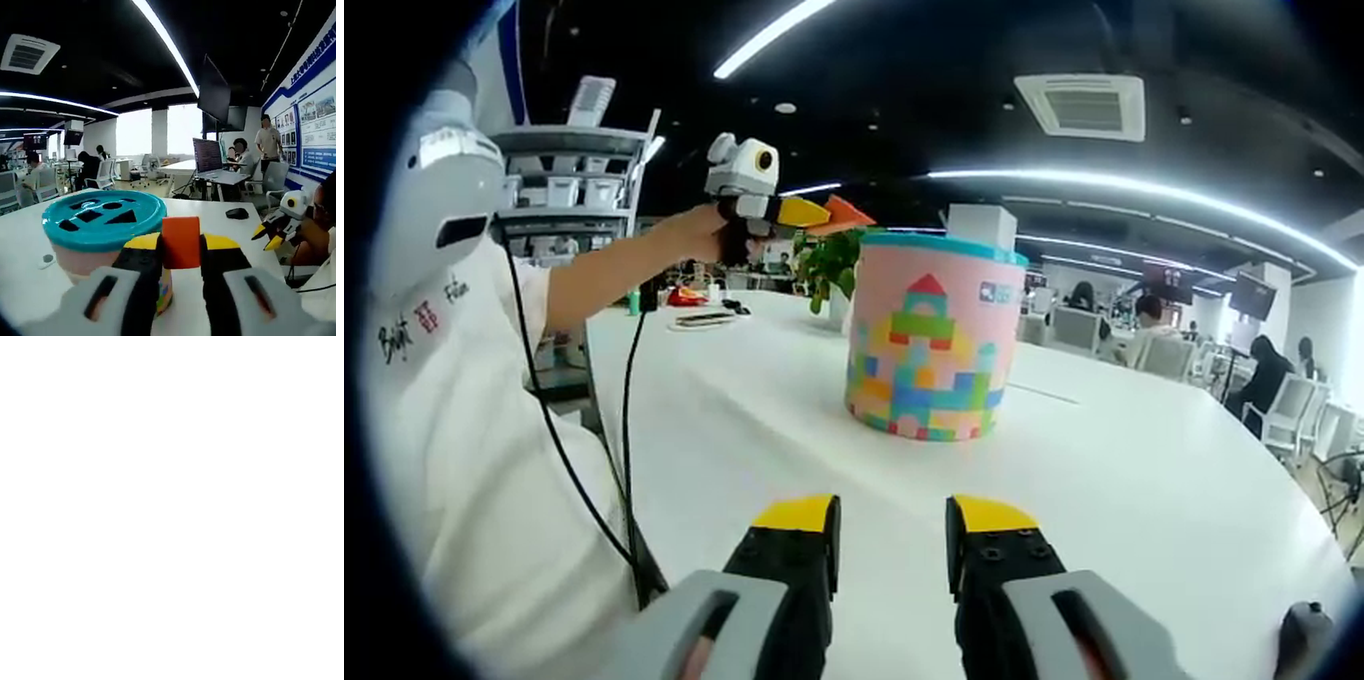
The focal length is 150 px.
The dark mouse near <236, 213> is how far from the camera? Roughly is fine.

I'd say 2ft.

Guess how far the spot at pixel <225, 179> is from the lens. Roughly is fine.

About 3ft.

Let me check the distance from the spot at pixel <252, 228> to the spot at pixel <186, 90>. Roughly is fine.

That's roughly 14ft.

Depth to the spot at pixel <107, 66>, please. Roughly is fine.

Somewhere near 8ft.

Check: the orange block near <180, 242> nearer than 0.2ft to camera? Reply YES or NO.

NO.

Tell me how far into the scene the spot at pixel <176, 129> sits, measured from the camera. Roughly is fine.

16ft or so.

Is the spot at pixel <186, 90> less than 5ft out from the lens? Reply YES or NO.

NO.

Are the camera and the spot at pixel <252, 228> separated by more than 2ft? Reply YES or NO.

NO.

